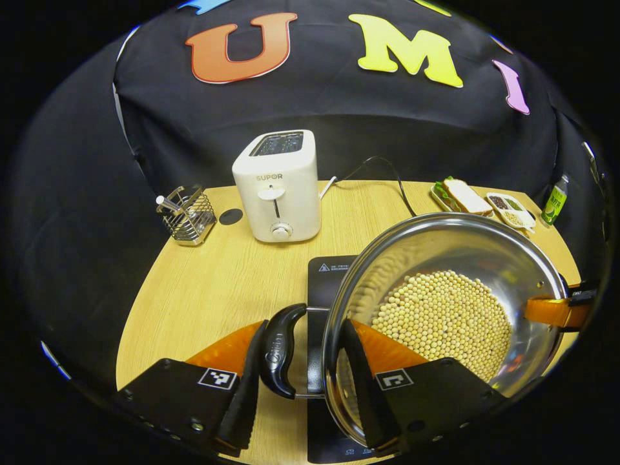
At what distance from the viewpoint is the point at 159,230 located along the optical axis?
0.545 m

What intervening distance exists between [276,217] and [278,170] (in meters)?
0.081

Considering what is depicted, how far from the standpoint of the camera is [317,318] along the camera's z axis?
7.68 inches

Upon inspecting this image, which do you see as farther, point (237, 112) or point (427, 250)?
point (237, 112)

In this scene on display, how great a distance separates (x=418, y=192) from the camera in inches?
17.60

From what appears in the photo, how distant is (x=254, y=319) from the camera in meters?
0.237

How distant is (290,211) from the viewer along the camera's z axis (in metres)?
0.288

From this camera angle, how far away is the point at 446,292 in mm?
168

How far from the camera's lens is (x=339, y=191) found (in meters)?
0.462

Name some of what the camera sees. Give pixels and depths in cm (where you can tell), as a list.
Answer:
- black induction cooktop (330, 274): 23.8 cm
- wire rack (186, 208)
- steel pot (411, 251): 17.4 cm
- white toaster (278, 187): 25.7 cm

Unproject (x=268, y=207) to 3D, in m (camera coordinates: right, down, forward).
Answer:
(-0.058, -0.039, 0.280)

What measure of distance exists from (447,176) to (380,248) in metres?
0.593

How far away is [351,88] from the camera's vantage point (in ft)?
1.248

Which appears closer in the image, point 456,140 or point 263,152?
point 263,152

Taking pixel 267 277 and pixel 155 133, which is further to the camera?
pixel 155 133

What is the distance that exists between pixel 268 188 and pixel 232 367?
22.9 cm

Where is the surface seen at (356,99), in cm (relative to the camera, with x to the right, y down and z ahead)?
(11.2, -37.3, 40.0)

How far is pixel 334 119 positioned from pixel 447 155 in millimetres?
366
